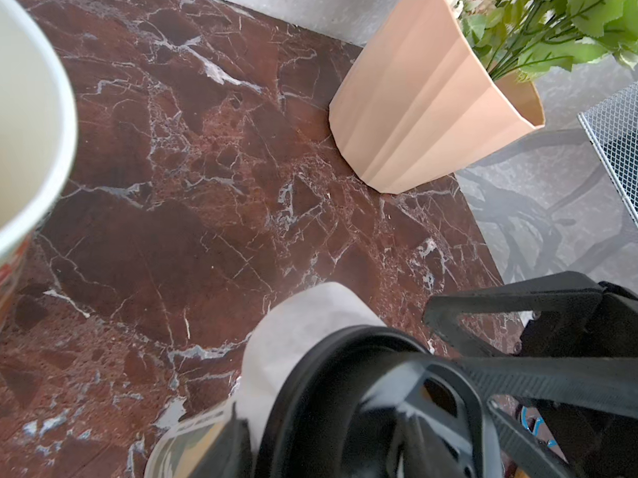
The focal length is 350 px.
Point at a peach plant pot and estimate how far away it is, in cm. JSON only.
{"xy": [421, 114], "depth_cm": 34.3}
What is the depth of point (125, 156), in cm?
26.6
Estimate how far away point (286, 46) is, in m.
0.450
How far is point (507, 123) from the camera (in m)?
0.327
